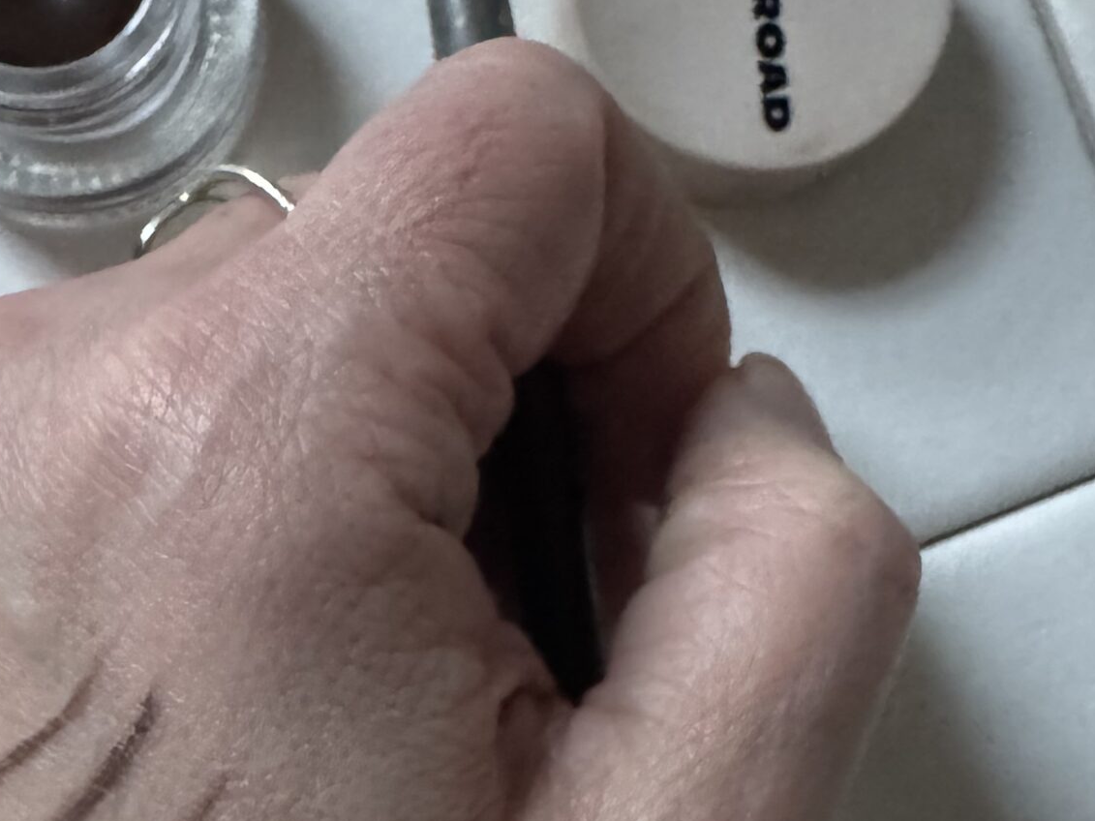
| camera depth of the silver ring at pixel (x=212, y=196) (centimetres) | 21 |
